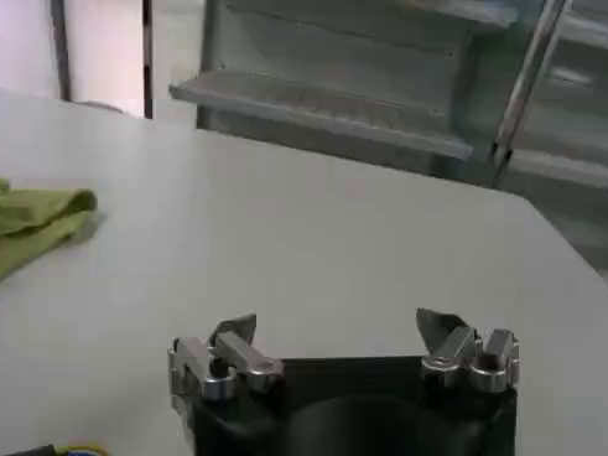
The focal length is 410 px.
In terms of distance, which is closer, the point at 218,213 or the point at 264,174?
the point at 218,213

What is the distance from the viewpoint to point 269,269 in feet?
1.213

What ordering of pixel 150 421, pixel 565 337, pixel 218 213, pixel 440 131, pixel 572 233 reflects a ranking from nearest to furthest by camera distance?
pixel 150 421 < pixel 565 337 < pixel 218 213 < pixel 440 131 < pixel 572 233

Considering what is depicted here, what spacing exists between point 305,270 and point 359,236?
10.2 centimetres

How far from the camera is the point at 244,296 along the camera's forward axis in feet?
1.085

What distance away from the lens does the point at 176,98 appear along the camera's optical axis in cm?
122.5

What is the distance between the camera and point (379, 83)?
4.786 ft

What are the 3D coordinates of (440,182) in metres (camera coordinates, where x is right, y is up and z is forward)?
(0.224, 0.074, 0.663)

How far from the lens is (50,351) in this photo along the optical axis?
0.844 ft

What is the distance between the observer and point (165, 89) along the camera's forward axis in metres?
1.192

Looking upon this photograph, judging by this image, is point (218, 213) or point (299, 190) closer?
point (218, 213)

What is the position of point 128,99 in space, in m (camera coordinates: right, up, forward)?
(-0.762, 0.555, 1.836)

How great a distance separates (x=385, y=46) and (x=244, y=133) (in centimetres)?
59.7

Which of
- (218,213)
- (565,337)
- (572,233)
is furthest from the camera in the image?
(572,233)

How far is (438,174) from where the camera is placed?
5.019ft

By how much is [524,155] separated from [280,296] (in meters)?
1.080

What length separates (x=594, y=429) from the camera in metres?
0.262

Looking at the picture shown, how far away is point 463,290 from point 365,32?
1.237 m

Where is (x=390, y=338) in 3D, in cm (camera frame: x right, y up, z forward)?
(6.7, -8.6, 31.2)

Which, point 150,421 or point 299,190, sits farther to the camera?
point 299,190

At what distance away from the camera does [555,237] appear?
0.551 metres

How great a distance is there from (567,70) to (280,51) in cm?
97.6

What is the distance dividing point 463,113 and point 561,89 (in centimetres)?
32.8
